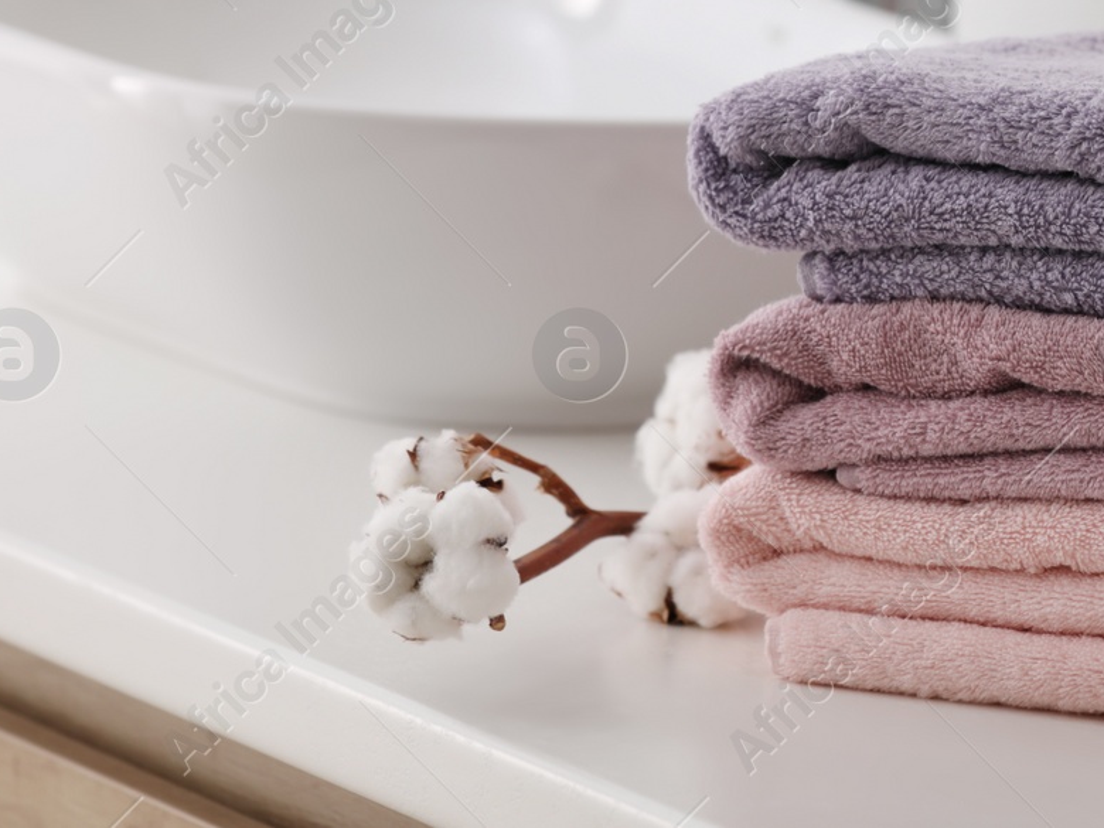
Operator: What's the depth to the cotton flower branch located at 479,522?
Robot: The cotton flower branch located at 479,522 sits about 84.1 centimeters away.
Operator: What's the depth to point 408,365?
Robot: Point 408,365 sits about 103.1 centimeters away.
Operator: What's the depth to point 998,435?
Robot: Point 998,435 sits about 82.8 centimeters away.
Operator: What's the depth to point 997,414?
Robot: Point 997,414 sits about 82.8 centimeters away.
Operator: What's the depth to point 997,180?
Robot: Point 997,180 sits about 81.8 centimeters away.
